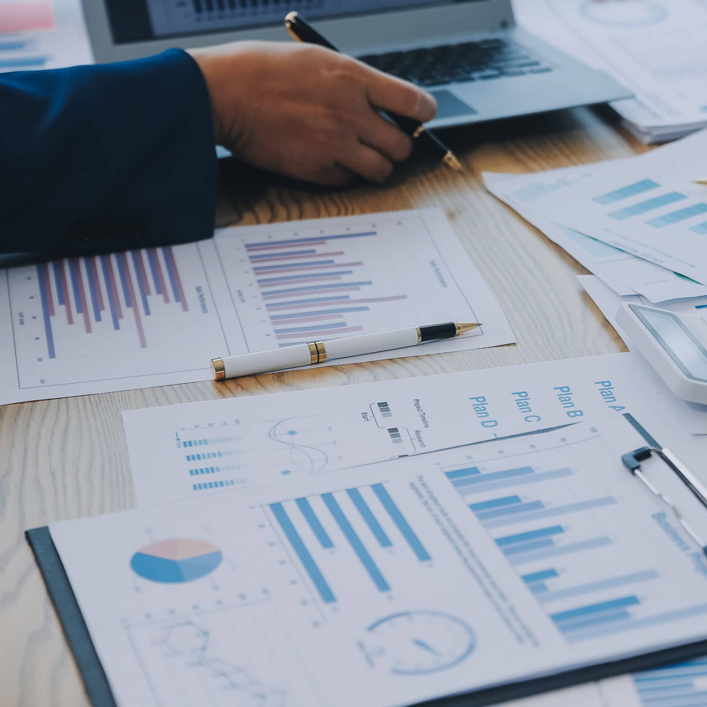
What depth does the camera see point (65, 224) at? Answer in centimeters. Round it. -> 90 cm.
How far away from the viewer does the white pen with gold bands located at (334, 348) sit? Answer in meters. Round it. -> About 0.82 m.
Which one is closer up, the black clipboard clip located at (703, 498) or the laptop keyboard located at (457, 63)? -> That's the black clipboard clip.
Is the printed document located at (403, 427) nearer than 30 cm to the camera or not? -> No
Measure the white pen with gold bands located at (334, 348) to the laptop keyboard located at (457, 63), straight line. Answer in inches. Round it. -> 15 in
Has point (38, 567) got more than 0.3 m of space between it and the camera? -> Yes
